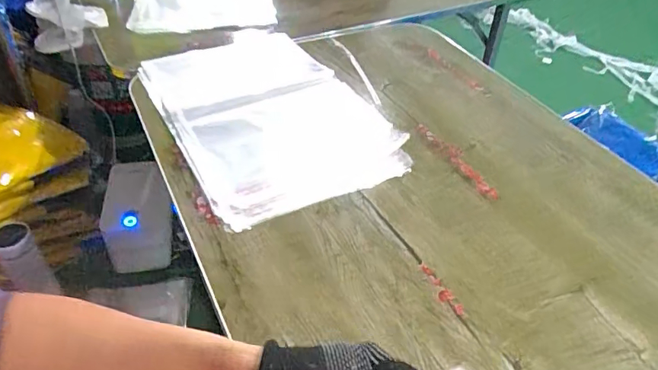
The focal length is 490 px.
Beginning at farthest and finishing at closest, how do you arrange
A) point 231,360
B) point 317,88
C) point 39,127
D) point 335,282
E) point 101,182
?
point 101,182
point 39,127
point 317,88
point 335,282
point 231,360

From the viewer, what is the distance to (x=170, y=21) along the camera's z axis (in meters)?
0.982

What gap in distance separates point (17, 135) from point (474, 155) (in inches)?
30.18

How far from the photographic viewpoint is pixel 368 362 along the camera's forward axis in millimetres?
337

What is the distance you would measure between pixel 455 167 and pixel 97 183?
0.747 meters

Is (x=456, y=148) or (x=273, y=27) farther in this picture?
(x=273, y=27)

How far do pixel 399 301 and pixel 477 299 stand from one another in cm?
8.2

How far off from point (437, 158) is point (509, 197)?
0.357 ft

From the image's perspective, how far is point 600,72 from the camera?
1951 millimetres

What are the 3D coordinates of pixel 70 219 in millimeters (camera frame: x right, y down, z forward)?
(-535, 72, 1010)

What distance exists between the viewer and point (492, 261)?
0.549m

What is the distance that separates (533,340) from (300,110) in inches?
16.98

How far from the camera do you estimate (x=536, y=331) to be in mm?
487

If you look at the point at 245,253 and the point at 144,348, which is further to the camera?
the point at 245,253

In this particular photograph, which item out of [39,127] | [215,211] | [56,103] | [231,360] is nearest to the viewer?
[231,360]

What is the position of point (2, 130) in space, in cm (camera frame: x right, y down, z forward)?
(-56.3, -9.4, 84.2)

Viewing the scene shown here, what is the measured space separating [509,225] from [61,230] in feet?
2.913

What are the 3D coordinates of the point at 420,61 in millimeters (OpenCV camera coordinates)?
(171, -231, 912)

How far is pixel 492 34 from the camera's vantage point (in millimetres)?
1474

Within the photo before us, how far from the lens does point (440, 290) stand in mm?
513

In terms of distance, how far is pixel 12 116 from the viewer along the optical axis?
2.855ft

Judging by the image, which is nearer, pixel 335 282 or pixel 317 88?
pixel 335 282

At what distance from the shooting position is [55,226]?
3.313 feet
